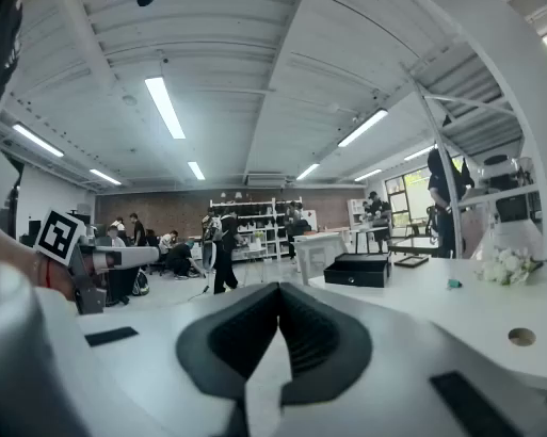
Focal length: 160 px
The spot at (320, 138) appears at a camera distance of 330.8 centimetres.
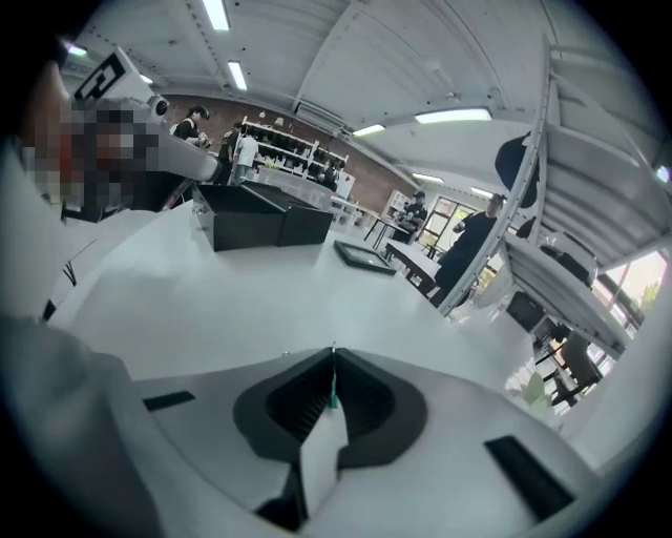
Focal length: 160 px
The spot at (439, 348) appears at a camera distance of 21.7 centimetres.
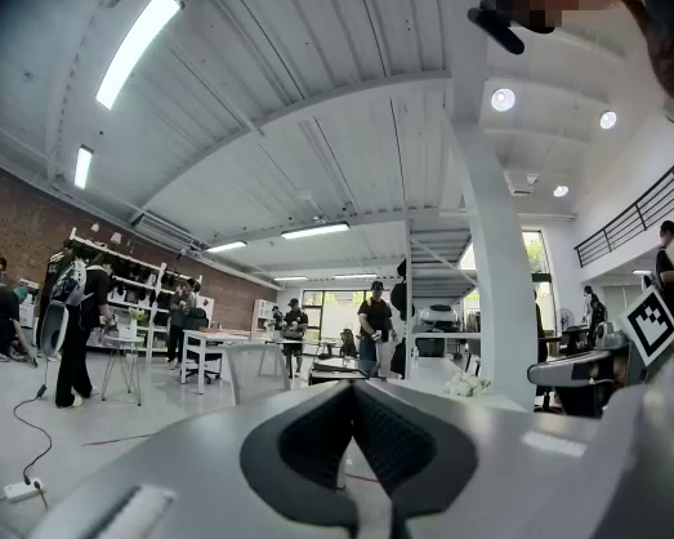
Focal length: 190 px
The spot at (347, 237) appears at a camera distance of 411.5 centimetres.
